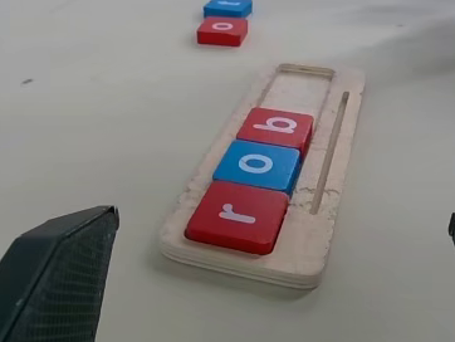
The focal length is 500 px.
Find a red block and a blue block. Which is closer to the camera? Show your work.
Red block: pixel (239, 218), depth ≈ 19.0 cm
Blue block: pixel (258, 165), depth ≈ 21.7 cm
Compare the depths: 19.0 < 21.7
Closer to the camera: red block
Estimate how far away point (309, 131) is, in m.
0.241
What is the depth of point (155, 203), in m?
0.211
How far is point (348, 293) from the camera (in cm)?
17.4
